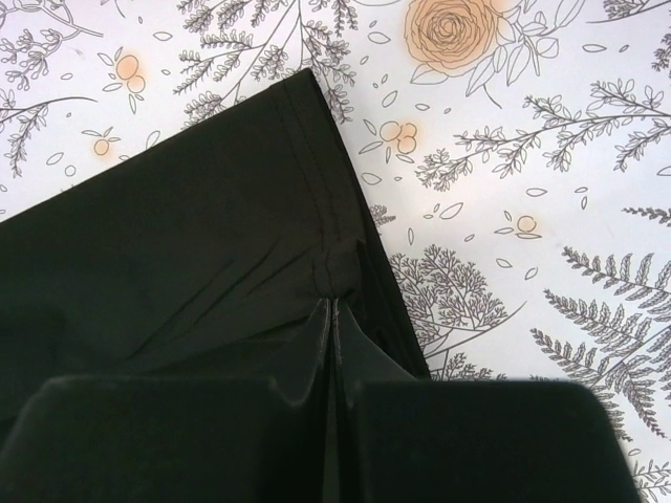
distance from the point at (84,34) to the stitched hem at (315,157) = 13.9 cm
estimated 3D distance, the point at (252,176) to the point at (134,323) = 9.9 cm
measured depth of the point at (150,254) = 20.5 cm
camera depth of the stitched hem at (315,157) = 18.7 cm
